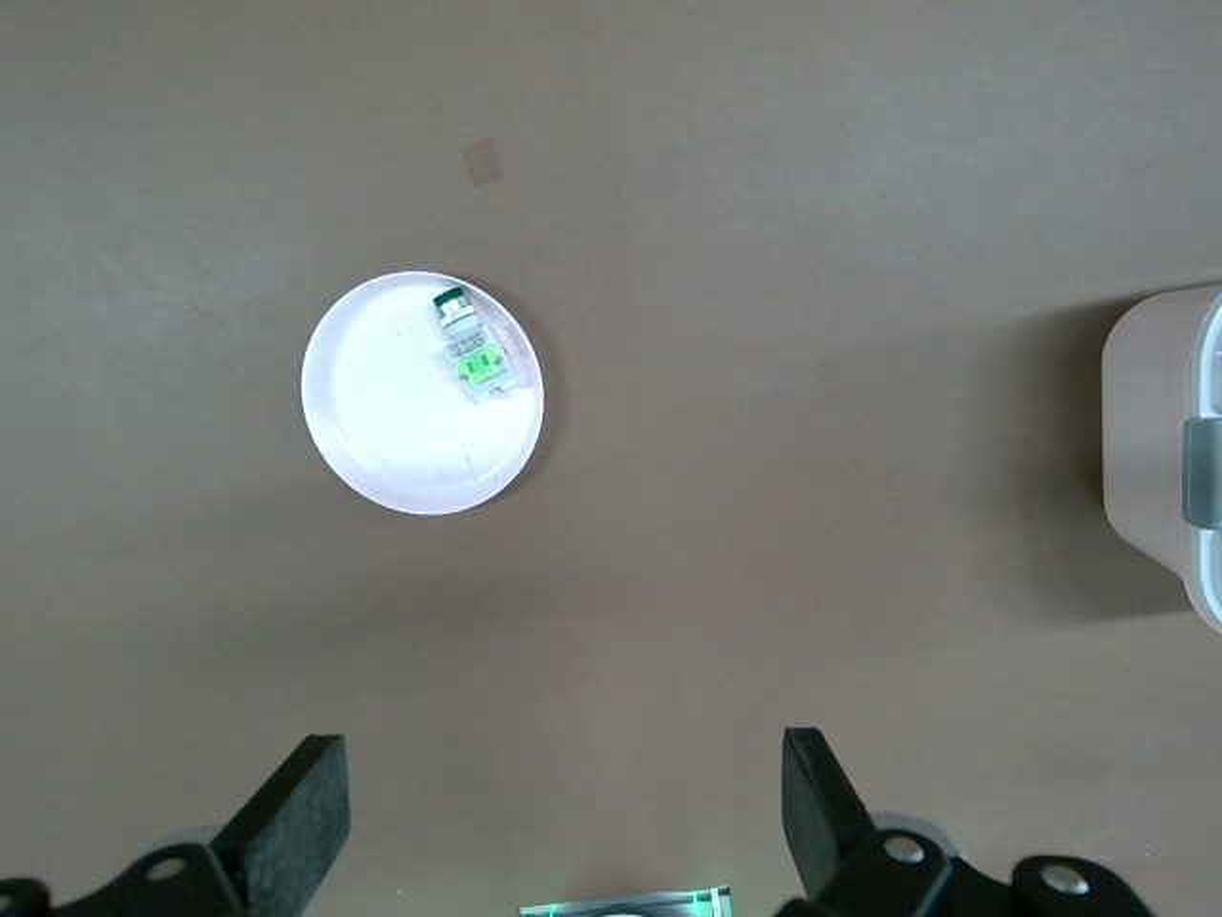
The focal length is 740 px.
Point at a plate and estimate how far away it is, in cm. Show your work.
Position in the image: (396, 425)
Opposite edges: (302, 393), (543, 393)
Apparent span = 543 - 302 = 241 px
Physical span ≈ 18.5 cm
Distance = focal length · physical span / apparent span = 740 · 18.5 / 241 = 56.8 cm
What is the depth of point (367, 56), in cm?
52.3
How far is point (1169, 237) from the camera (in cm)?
53.6
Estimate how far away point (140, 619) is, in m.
0.623
